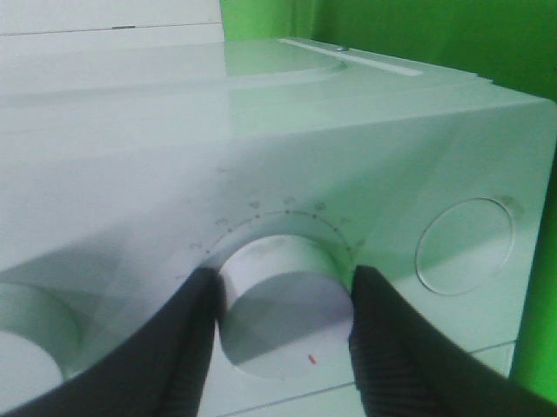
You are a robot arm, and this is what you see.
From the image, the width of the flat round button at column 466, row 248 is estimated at 33mm.
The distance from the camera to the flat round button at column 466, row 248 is 132mm.
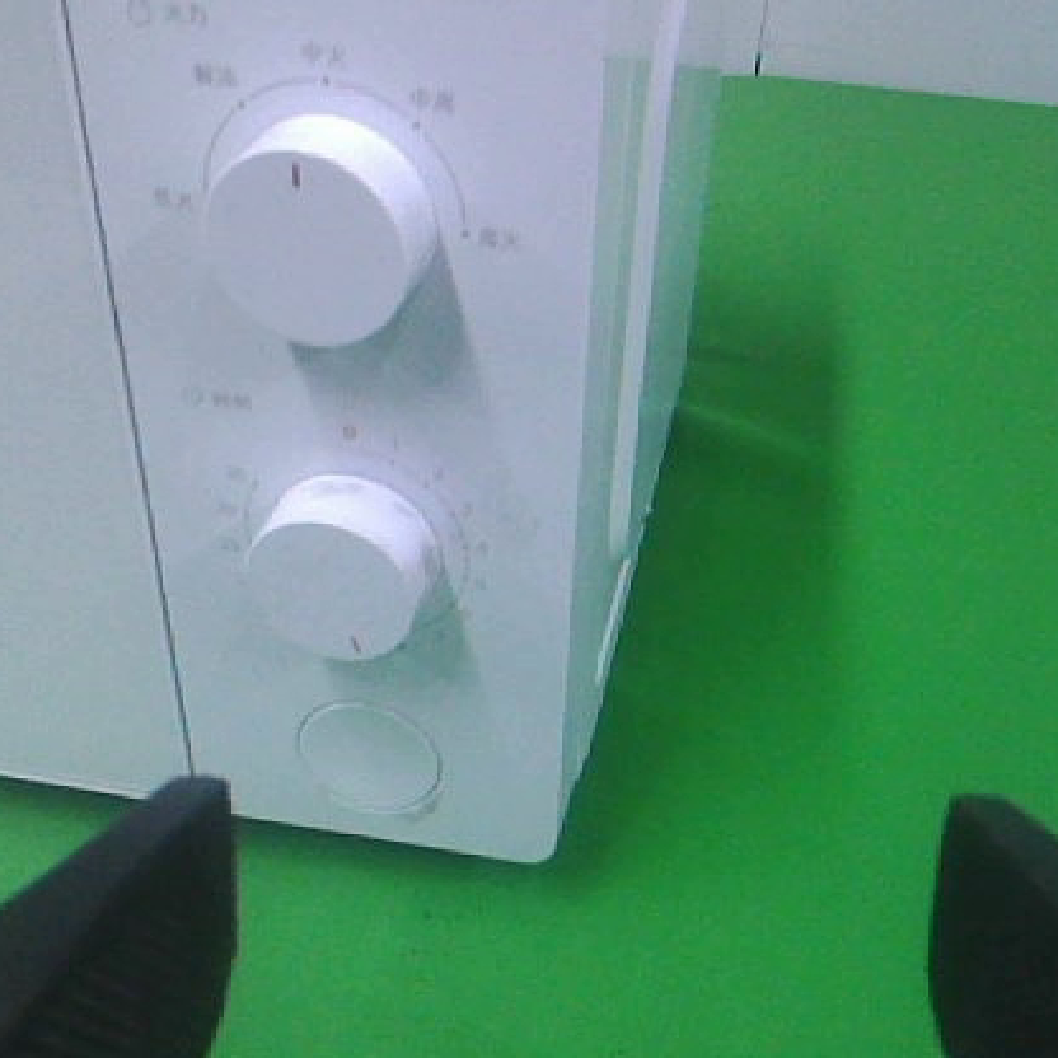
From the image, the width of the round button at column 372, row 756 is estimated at 33mm.
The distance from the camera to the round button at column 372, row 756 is 300mm.
